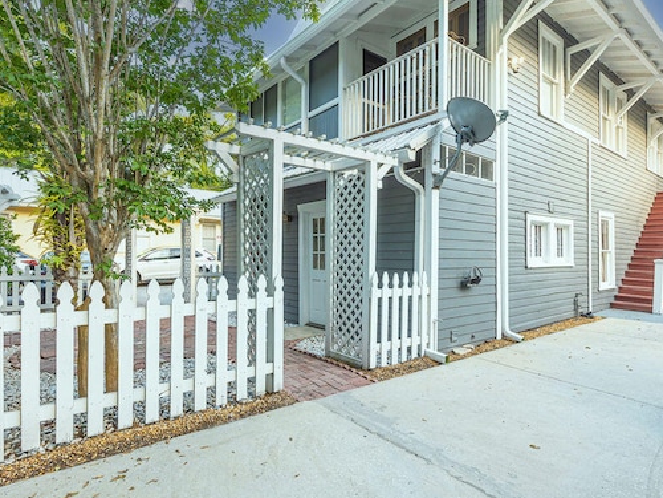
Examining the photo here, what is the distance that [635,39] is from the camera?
7.08 metres

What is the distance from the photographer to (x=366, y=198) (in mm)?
4481

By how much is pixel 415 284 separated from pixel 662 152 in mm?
11358

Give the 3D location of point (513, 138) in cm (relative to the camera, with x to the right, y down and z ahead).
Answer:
(282, -169, 602)

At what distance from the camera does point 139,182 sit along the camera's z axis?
317cm

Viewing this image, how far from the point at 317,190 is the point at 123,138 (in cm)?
391

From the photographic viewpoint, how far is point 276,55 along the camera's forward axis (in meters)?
7.78

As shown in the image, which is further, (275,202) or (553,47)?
(553,47)

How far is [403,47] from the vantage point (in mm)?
6972

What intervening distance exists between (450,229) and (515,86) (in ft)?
8.89

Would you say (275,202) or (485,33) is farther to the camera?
(485,33)

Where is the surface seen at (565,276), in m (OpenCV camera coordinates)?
(4.34, 0.52, 7.13)

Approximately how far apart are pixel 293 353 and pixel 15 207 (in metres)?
13.1

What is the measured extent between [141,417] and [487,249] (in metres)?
4.67

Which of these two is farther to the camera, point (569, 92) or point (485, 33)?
point (569, 92)

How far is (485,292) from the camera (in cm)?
556

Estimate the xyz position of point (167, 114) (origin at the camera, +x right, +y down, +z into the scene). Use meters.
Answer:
(-1.36, -1.11, 3.40)

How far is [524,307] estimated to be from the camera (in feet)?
20.4

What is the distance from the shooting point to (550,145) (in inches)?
269

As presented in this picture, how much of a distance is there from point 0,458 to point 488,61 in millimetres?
6547

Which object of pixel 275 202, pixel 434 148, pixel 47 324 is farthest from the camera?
pixel 434 148

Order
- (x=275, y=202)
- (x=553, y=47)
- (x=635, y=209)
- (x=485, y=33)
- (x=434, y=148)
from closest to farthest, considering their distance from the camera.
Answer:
(x=275, y=202)
(x=434, y=148)
(x=485, y=33)
(x=553, y=47)
(x=635, y=209)

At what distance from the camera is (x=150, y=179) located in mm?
3168
